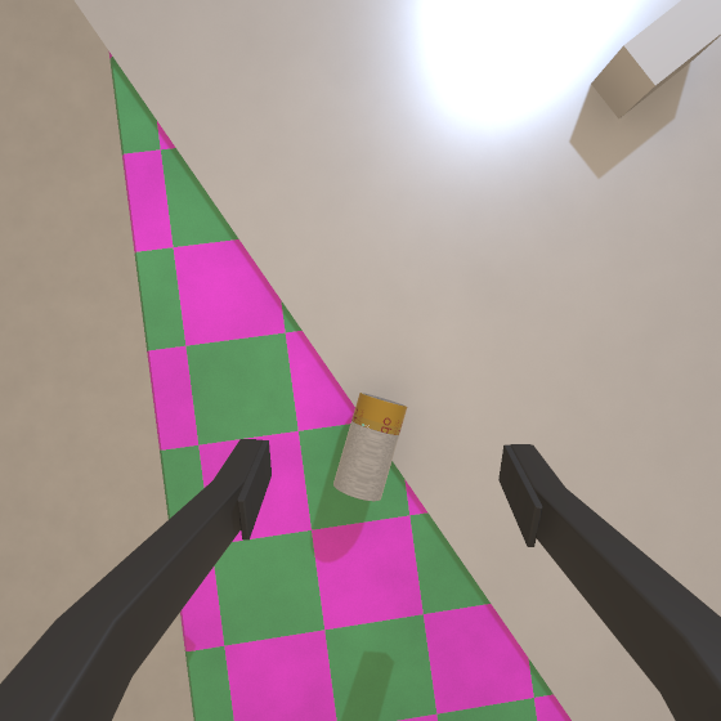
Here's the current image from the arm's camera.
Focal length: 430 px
> Kindly provide the distance between the block seen at (658,53) and the battery seen at (370,447). (Unit: cm)
Estimated: 24.7 cm.
> From where the camera is, is the battery seen at (370,447) the more distant one compared to the spot at (12,54)? True or false?
False.
> Give an estimate of the distance between the spot at (580,359) and the spot at (630,153). (Unit: cm)
Approximately 12.2 cm.
> In three-dimensional space, how far apart are the spot at (438,428) and the spot at (12,54), in cm?
The distance is about 118.8 cm.
> quick q: the block seen at (658,53) under 50 cm from the cam? True or false?
True.
> Could you estimate how far the spot at (180,457) is from the camera, in cm?
Maybe 23.8 cm.
> How far apart, point to point, are the spot at (555,586) and the spot at (180,457), in cm?
Just about 22.0 cm.
